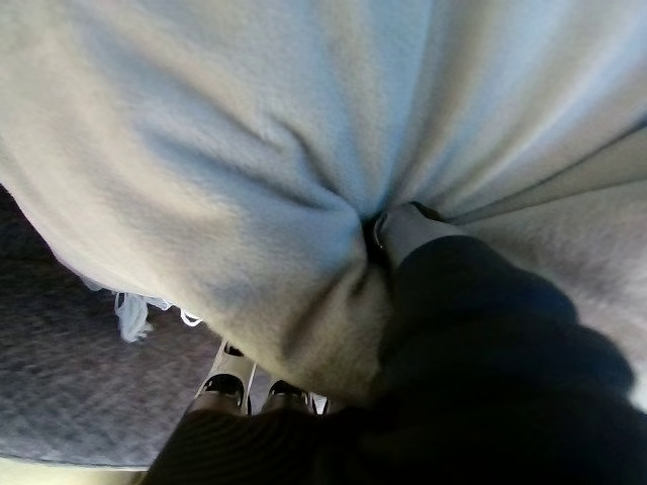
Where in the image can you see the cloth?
[254,152]

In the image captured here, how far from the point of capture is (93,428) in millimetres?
185

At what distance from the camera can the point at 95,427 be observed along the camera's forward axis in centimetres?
18.6
